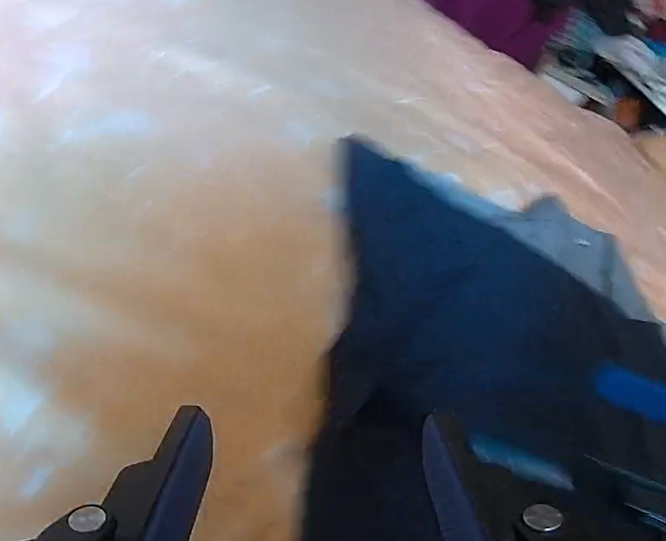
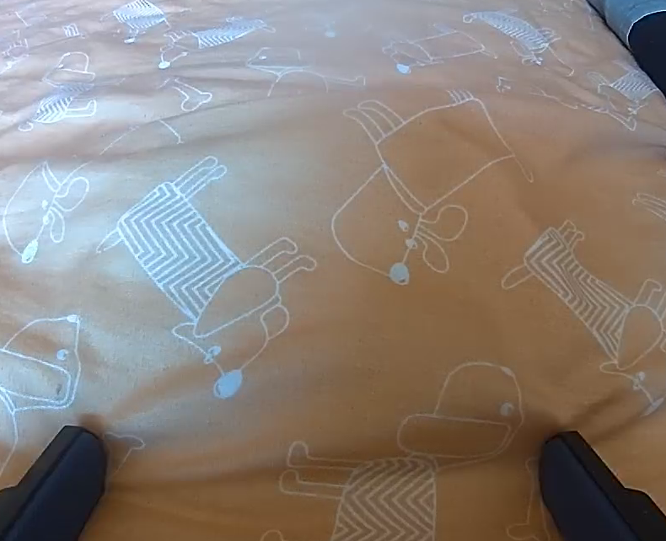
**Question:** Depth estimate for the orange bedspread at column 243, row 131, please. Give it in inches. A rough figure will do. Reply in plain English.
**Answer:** 5 inches.

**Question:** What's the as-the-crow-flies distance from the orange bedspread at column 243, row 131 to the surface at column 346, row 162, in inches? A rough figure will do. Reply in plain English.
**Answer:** That's roughly 1 inch.

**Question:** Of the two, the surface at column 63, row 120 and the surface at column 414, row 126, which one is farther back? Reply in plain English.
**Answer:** The surface at column 63, row 120 is further away.

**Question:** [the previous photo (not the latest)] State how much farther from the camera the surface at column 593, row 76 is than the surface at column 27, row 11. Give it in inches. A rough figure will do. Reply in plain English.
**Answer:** It's 45 inches farther away.

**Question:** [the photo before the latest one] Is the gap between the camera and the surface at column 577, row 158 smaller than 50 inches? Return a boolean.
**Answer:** true

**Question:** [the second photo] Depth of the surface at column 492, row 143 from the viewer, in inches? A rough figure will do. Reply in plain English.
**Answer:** Estimated at 5 inches.

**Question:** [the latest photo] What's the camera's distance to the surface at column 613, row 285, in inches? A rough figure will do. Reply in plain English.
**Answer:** That's 4 inches.

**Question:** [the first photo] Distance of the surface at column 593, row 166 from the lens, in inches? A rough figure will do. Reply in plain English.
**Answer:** About 28 inches.

